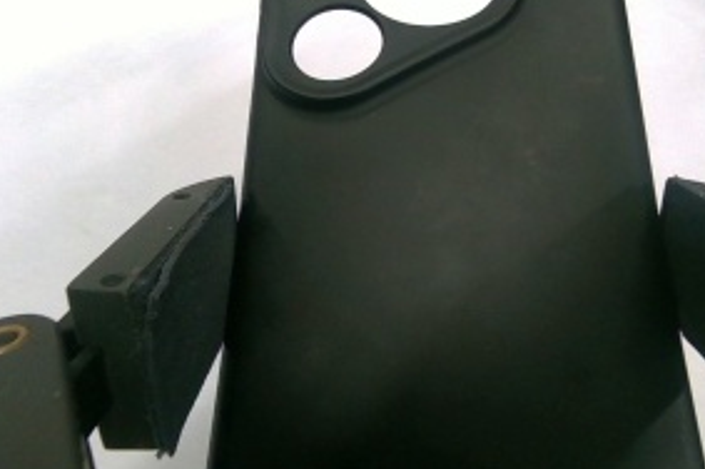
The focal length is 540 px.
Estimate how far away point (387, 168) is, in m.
0.089
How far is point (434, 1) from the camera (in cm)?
25.1
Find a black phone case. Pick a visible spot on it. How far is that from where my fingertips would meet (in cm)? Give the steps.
Where the fingertips would meet: pixel (439, 212), depth ≈ 11.2 cm
Black phone case: pixel (454, 365), depth ≈ 7.8 cm
Ahead = object depth − fingertip depth = 7.8 − 11.2 = -3.4 cm
Right of the fingertips ≈ -0.1 cm
Down from the fingertips ≈ 2.1 cm
Total distance = √(ahead² + right² + down²) = √((-3.4)² + (-0.1)² + 2.1²) = 4.0 cm
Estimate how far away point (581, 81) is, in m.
0.095
